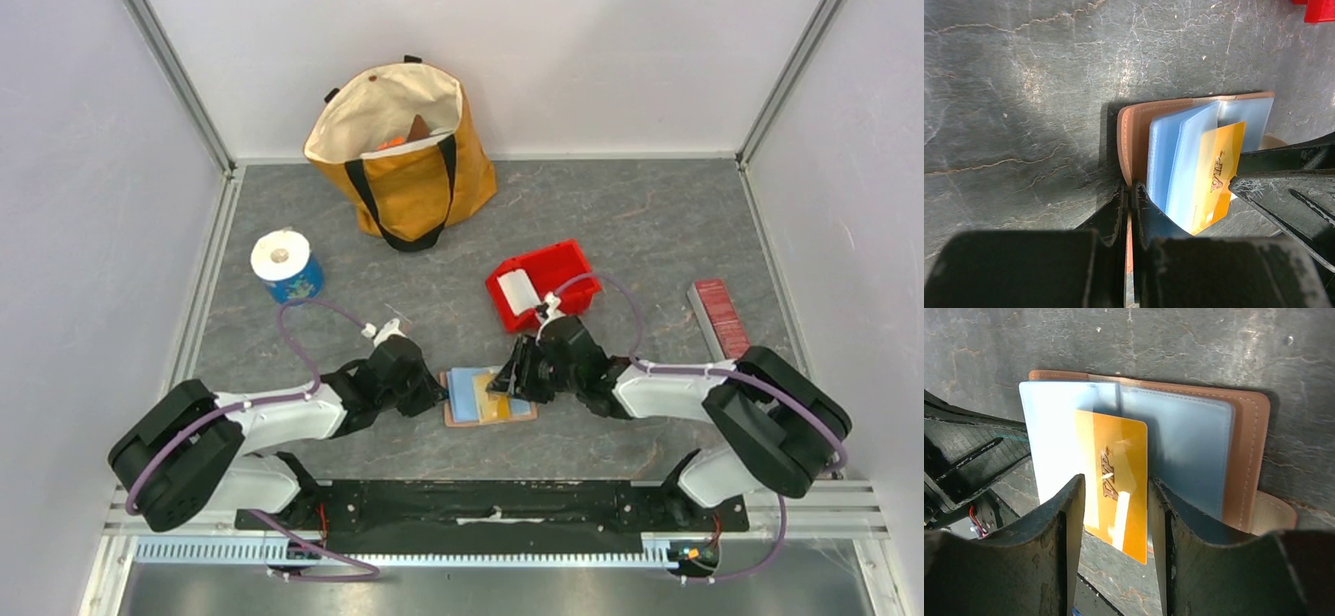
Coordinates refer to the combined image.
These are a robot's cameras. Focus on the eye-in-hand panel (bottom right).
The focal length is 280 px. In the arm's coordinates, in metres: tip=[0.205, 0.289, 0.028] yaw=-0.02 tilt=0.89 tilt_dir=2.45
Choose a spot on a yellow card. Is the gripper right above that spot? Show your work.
Yellow card: at (1110, 455)
Where the gripper would land: (1122, 478)
Offset right in the image ≈ -0.008 m
Offset up in the image ≈ 0.011 m
Image right, in the arm's axes = (cos(yaw), sin(yaw)) = (cos(-0.02), sin(-0.02)) = (1.000, -0.020)
Image up, in the arm's axes = (-sin(yaw), cos(yaw)) = (0.020, 1.000)
Move = offset right × image right + offset up × image up = -0.008 × (1.000, -0.020) + 0.011 × (0.020, 1.000) = (-0.008, 0.011) m
Goal = tip + move = (0.205, 0.289) + (-0.008, 0.011) = (0.197, 0.300) m
Distance to move = √((-0.008)² + 0.011²) = 0.014 m
Lined up (within 0.02 m)? 0.014 < 0.02, so yes
